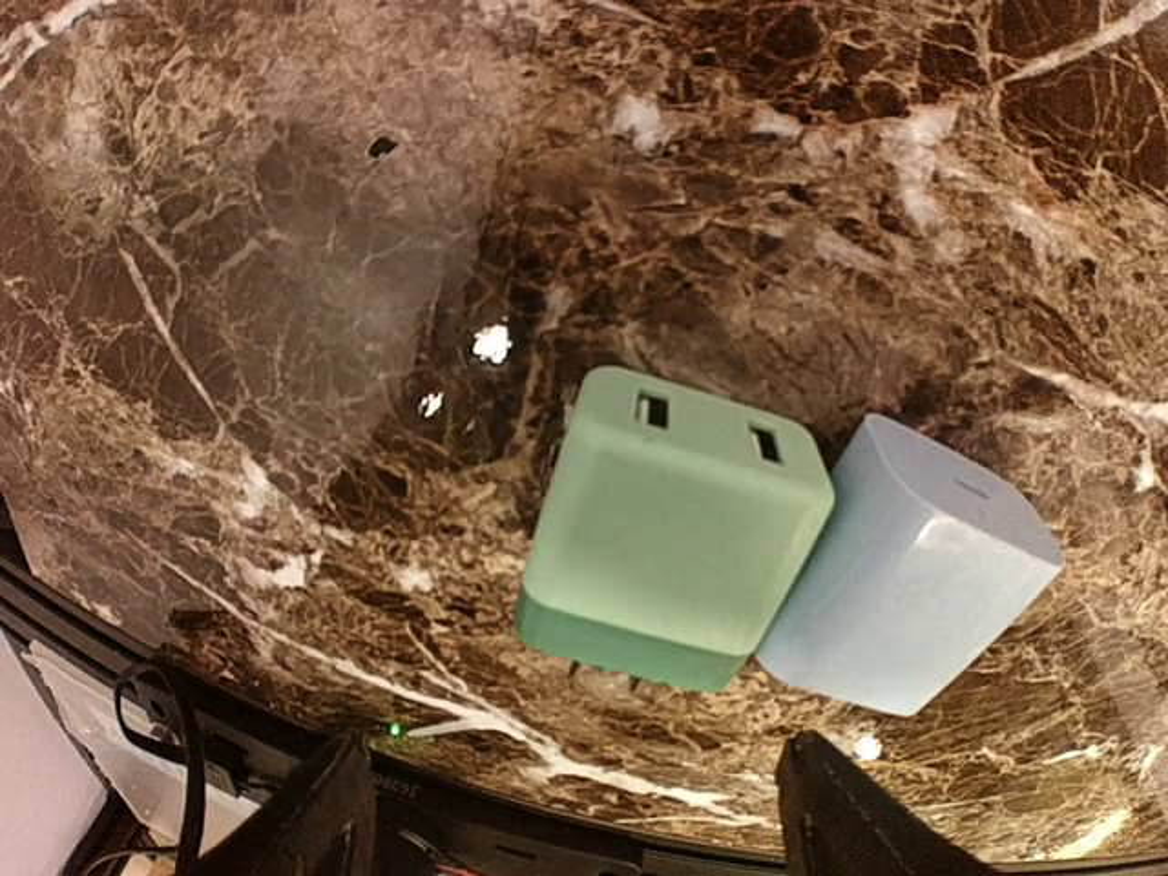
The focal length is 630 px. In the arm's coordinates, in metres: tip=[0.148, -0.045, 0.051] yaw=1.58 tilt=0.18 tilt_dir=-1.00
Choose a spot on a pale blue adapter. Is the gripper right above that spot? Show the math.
Pale blue adapter: pixel (906, 566)
Going straight down, the gripper lands at: (611, 595)
Gap right in the picture ≈ 0.046 m
Gap up in the picture ≈ 0.035 m
Picture right, in the arm's axes = (cos(yaw), sin(yaw)) = (cos(1.58), sin(1.58)) = (-0.009, 1.000)
Picture up, in the arm's axes = (-sin(yaw), cos(yaw)) = (-1.000, -0.009)
Move = gap right × picture right + gap up × picture up = 0.046 × (-0.009, 1.000) + 0.035 × (-1.000, -0.009) = (-0.035, 0.046) m
Goal = tip + move = (0.148, -0.045) + (-0.035, 0.046) = (0.113, 0.001) m
Distance to move = √((-0.035)² + 0.046²) = 0.058 m
Lined up (within 0.02 m)? 0.058 ≥ 0.02, so no
